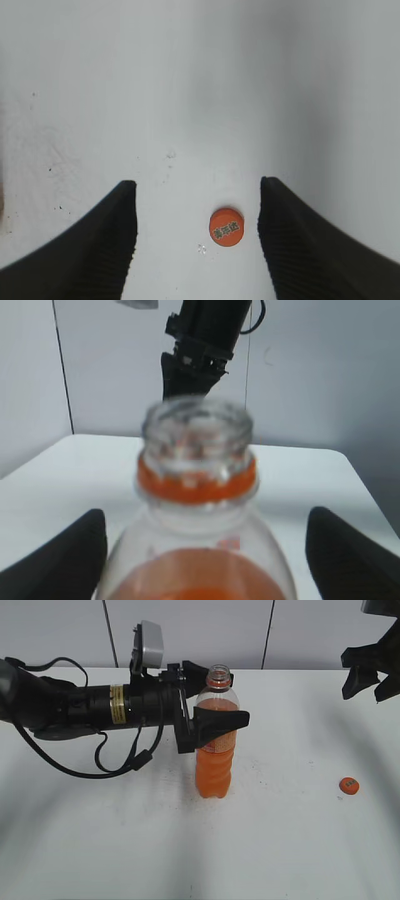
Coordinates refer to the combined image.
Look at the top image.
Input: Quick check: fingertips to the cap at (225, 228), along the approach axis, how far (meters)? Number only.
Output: 0.100
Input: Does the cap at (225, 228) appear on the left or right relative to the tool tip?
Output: right
